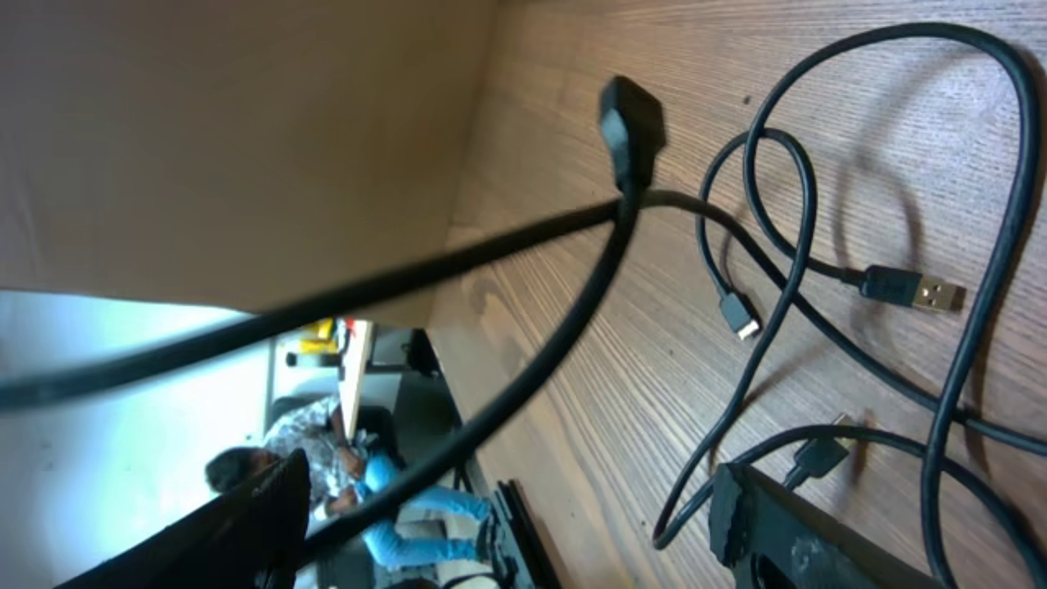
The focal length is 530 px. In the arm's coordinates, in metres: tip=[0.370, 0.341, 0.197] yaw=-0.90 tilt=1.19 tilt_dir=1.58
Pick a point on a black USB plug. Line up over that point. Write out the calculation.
Black USB plug: at (900, 287)
Going straight down, the gripper lands at: (1038, 441)
Error right in the picture ~ -0.036 m
Error up in the picture ~ 0.061 m
Picture right, in the arm's axes = (cos(yaw), sin(yaw)) = (cos(-0.90), sin(-0.90)) = (0.622, -0.783)
Picture up, in the arm's axes = (-sin(yaw), cos(yaw)) = (0.783, 0.622)
Move = error right * picture right + error up * picture up = -0.036 * (0.622, -0.783) + 0.061 * (0.783, 0.622) = (0.025, 0.066) m
Target = tip + move = (0.370, 0.341) + (0.025, 0.066) = (0.395, 0.407) m
Distance to move = sqrt(0.025**2 + 0.066**2) = 0.071 m
Lined up already (within 0.02 m)? 0.071 >= 0.02, so no
